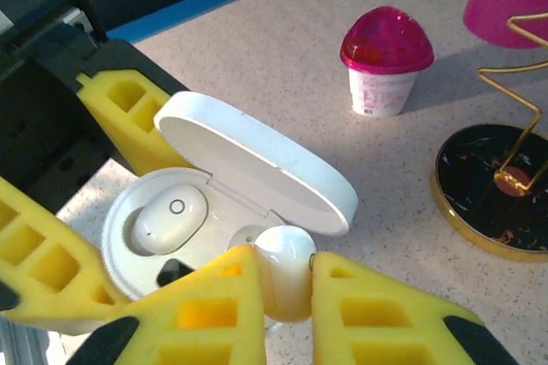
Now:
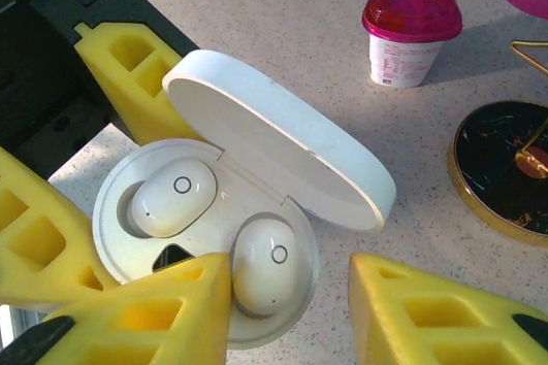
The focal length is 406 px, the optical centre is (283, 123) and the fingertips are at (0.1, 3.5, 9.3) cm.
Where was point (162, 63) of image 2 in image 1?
[154, 102]
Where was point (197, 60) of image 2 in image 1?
[181, 100]
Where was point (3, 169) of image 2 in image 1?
[21, 207]
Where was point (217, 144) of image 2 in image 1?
[205, 170]
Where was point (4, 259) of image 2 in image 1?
[27, 284]
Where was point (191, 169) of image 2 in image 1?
[184, 193]
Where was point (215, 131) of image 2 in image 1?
[202, 158]
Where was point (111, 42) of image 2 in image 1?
[109, 88]
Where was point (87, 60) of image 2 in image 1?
[88, 105]
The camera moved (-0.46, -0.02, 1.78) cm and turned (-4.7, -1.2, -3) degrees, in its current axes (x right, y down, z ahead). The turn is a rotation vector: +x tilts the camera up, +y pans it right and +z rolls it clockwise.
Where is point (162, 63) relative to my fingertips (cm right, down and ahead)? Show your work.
Match in image 1: (154, 102)
Lens distortion: small
Without the rotation = (154, 102) rotated by (4.7, 1.2, 3) degrees = (164, 62)
Disparity in x = 164 - 162 = 2 px, too small to triangulate
Estimated depth ≈ 11.8 cm
Right of the camera = (x - centre x) * depth / focal length = (162 - 283) * 11.8 / 406 = -3.5 cm
Down from the camera = (y - centre y) * depth / focal length = (63 - 123) * 11.8 / 406 = -1.7 cm
From the fingertips = (right, down, depth) - fingertips = (-3.5, -1.7, 11.8) - (0.1, 3.5, 9.3) = (-3.6, -5.2, 2.5) cm
Between the fingers? no
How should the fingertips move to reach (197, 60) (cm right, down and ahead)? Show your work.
Match in image 1: (181, 100)
Lens distortion: small
Without the rotation = (181, 100) rotated by (4.7, 1.2, 3) degrees = (191, 61)
Disparity in x = 191 - 197 = -6 px, too small to triangulate
Estimated depth ≈ 8.6 cm
Right of the camera = (x - centre x) * depth / focal length = (197 - 283) * 8.6 / 406 = -1.8 cm
Down from the camera = (y - centre y) * depth / focal length = (60 - 123) * 8.6 / 406 = -1.3 cm
From the fingertips = (right, down, depth) - fingertips = (-1.8, -1.3, 8.6) - (0.1, 3.5, 9.3) = (-1.9, -4.8, -0.7) cm
Between the fingers? no
